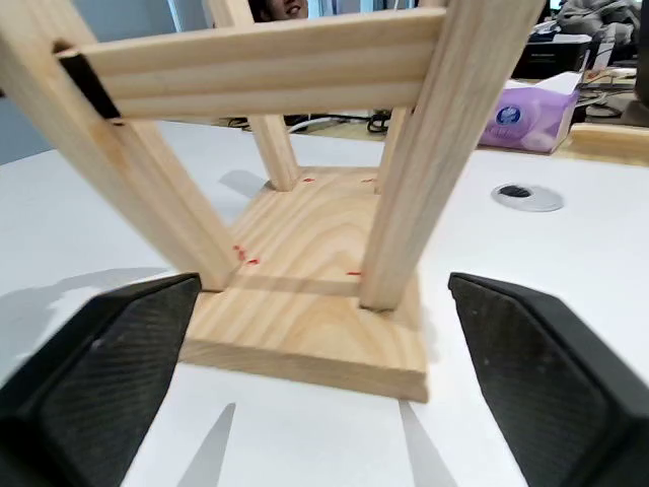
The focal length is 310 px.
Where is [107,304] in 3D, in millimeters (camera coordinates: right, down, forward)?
(-46, 9, 66)

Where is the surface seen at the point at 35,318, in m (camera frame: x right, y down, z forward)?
(-0.190, 0.037, 0.201)

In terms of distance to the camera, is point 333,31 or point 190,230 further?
point 190,230

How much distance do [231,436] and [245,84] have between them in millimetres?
136

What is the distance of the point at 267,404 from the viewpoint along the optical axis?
0.464 ft

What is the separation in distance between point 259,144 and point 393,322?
0.194 metres

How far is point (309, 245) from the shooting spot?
0.210 m

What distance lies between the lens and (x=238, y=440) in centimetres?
13.0

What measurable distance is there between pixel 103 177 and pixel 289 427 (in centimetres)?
12.8

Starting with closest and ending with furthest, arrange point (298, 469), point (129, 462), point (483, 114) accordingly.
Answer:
point (129, 462) < point (483, 114) < point (298, 469)

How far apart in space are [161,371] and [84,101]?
0.322 feet

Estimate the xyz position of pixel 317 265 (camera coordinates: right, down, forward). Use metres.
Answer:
(-0.004, 0.002, 0.190)

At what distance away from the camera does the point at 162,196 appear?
5.38 inches

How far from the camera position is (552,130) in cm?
36.0

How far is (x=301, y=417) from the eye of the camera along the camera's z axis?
135mm

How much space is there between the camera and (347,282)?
176 mm

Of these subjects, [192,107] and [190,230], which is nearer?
[192,107]

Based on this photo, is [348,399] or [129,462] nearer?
[129,462]

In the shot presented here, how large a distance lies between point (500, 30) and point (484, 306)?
0.069 metres

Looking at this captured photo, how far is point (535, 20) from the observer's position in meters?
0.075

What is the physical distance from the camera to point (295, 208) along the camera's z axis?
25.4 centimetres

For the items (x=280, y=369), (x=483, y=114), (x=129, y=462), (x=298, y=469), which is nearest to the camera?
(x=129, y=462)

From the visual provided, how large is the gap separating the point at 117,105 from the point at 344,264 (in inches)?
5.15
